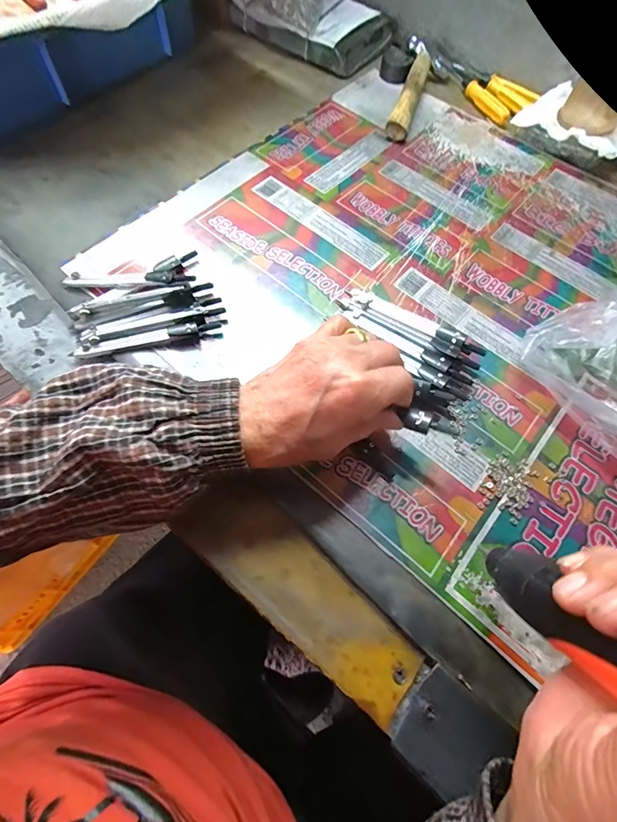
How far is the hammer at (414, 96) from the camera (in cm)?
46.3
